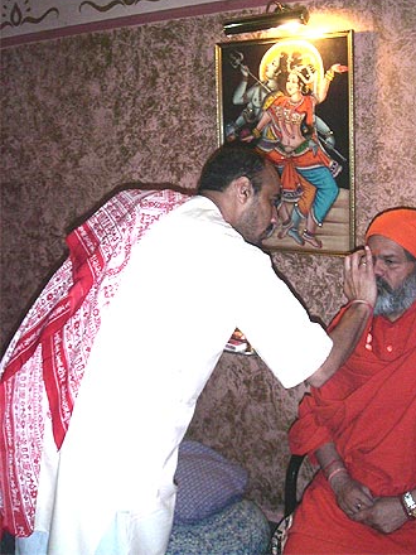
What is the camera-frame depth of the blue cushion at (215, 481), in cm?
235.9
